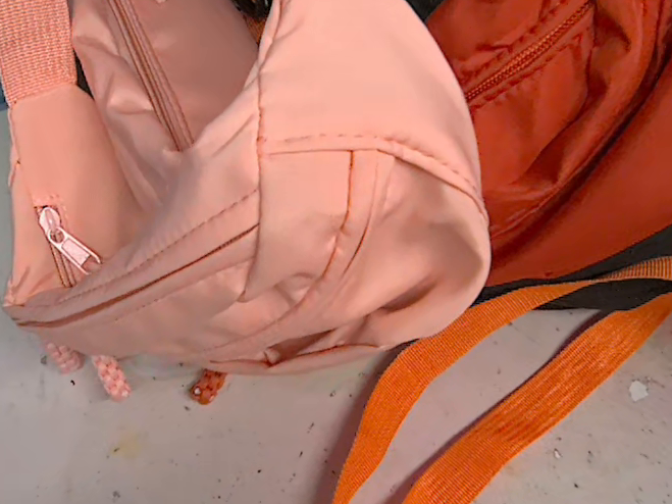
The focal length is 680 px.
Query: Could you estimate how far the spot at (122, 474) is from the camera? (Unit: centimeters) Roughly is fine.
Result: 36 cm
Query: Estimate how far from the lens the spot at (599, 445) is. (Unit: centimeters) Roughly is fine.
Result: 38 cm
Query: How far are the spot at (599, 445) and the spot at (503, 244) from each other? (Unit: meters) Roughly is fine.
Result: 0.13 m
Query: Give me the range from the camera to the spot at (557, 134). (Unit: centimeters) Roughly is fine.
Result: 28 cm
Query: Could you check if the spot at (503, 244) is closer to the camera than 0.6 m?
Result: Yes
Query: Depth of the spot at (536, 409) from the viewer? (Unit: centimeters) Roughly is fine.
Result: 39 cm
